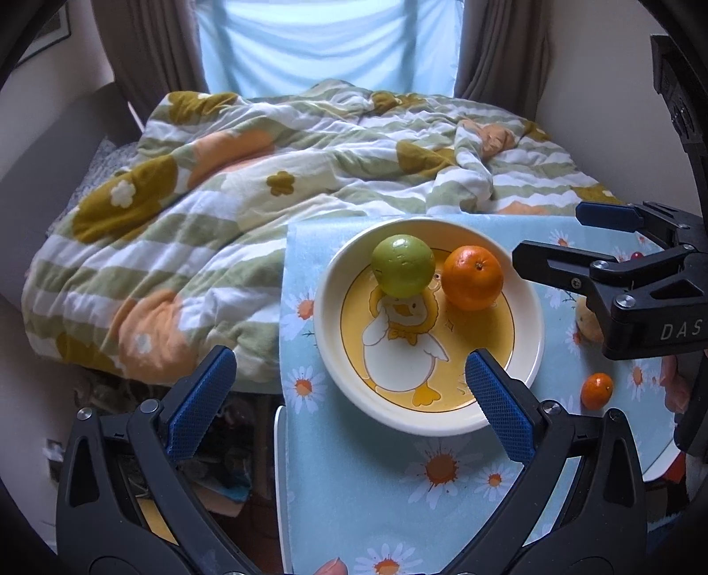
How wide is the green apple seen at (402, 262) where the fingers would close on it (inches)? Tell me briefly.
I'd say 2.0 in.
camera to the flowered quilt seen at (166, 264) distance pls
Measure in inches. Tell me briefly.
About 19.3 in.
